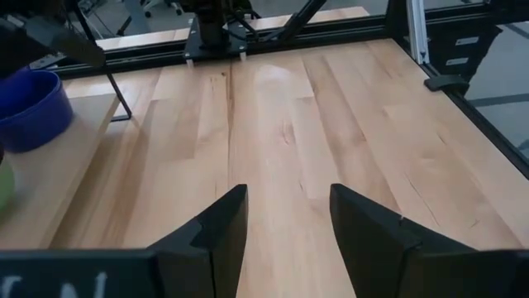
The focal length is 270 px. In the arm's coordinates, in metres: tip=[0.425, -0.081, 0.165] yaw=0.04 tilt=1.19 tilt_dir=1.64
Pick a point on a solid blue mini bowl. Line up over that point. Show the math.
Solid blue mini bowl: pixel (37, 112)
Spot straight below the gripper: below the picture
Offset right in the picture ≈ -0.284 m
Offset up in the picture ≈ 0.191 m
Picture right, in the arm's axes = (cos(yaw), sin(yaw)) = (cos(0.04), sin(0.04)) = (0.999, 0.040)
Picture up, in the arm's axes = (-sin(yaw), cos(yaw)) = (-0.040, 0.999)
Move = offset right × picture right + offset up × picture up = -0.284 × (0.999, 0.040) + 0.191 × (-0.040, 0.999) = (-0.291, 0.179) m
Target = tip + move = (0.425, -0.081) + (-0.291, 0.179) = (0.134, 0.098) m
Distance to move = √((-0.291)² + 0.179²) = 0.342 m
Lined up before the move (within 0.02 m)? 0.342 ≥ 0.02, so no
